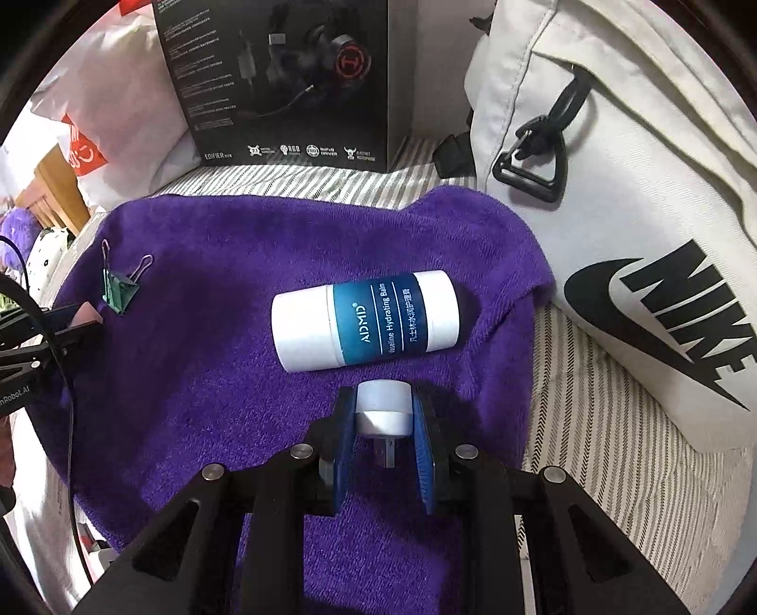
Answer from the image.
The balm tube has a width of 33 mm.
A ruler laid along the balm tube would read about 74 mm.
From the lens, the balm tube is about 112 mm away.
